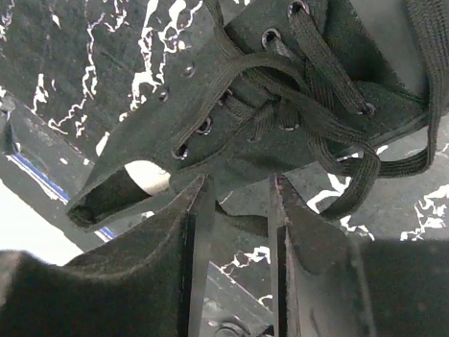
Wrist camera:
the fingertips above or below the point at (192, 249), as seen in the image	above
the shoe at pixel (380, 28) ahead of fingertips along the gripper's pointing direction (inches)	1.3
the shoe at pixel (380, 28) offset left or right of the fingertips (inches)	1.9 right
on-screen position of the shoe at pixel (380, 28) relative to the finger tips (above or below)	above
